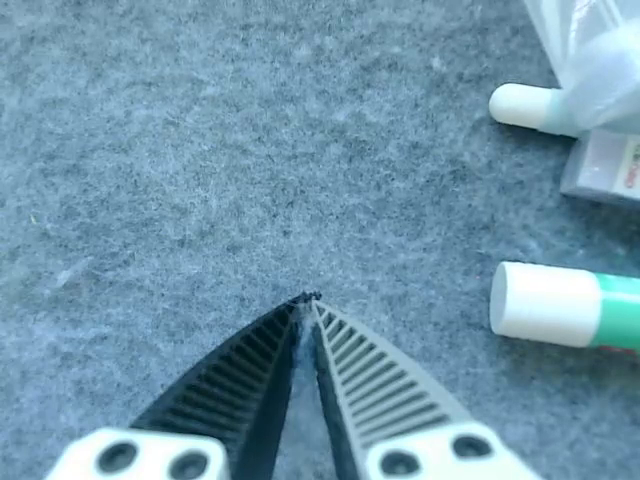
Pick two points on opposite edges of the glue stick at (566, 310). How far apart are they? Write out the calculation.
Real size ≈ 1.9 cm
Opposite edges: (562, 344), (571, 269)
Size in the image = √((571 - 562)² + (344 - 269)²) = 76 px
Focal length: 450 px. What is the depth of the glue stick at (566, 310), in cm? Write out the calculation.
Depth = focal length · real size / size in the image = 450 · 1.9 / 76 = 11.2 cm
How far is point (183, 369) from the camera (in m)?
0.141
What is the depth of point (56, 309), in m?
0.150
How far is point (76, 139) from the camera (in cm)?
15.6
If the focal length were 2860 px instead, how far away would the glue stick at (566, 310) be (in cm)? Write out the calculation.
Depth = focal length · real size / size in the image = 2860 · 1.9 / 76 = 71.5 cm
